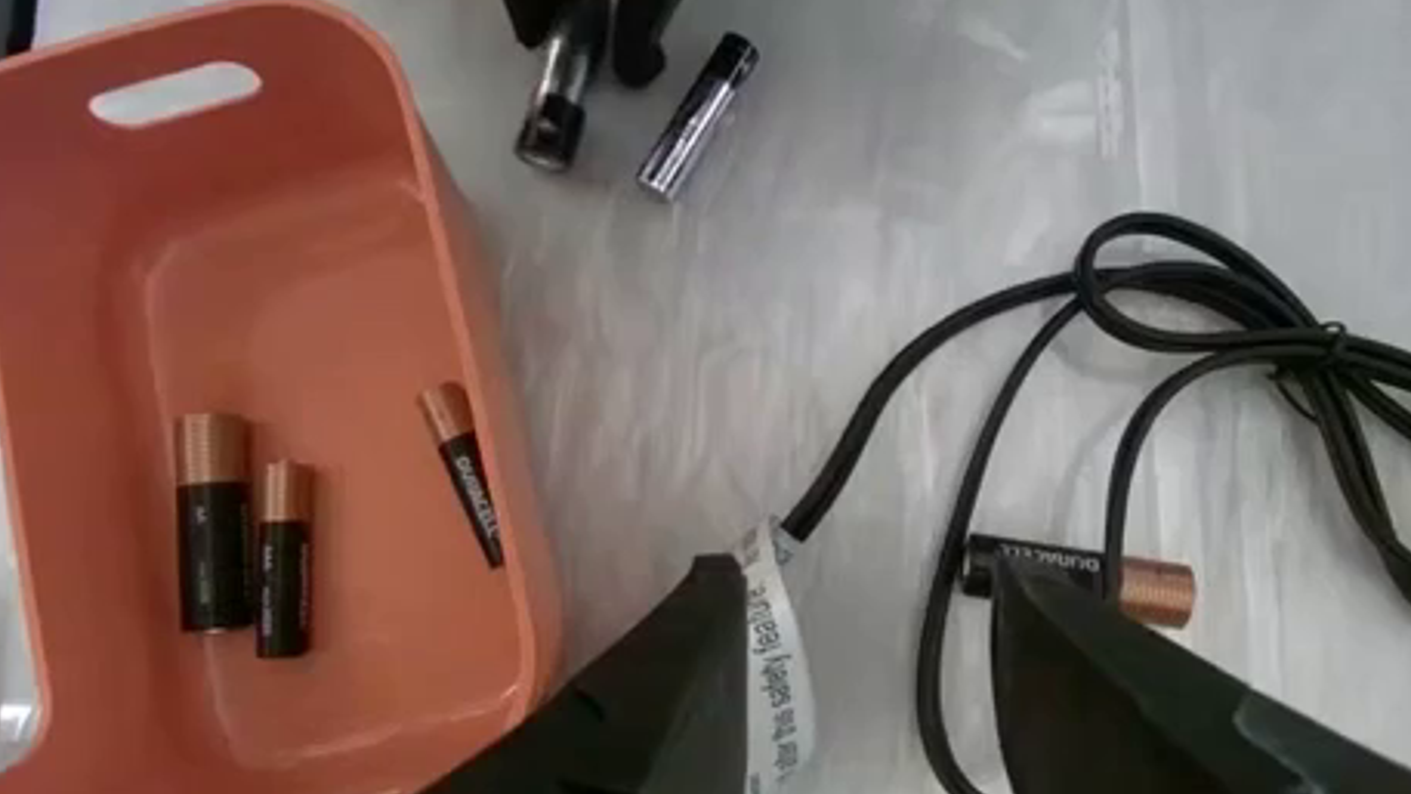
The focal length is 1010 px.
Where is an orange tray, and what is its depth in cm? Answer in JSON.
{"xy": [44, 251], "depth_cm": 21.6}
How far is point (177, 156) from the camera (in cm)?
22.1
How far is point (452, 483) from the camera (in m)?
0.231
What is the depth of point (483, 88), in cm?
25.7
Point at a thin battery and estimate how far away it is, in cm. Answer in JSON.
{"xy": [690, 112], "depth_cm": 24.2}
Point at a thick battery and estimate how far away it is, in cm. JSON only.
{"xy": [560, 69], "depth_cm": 24.4}
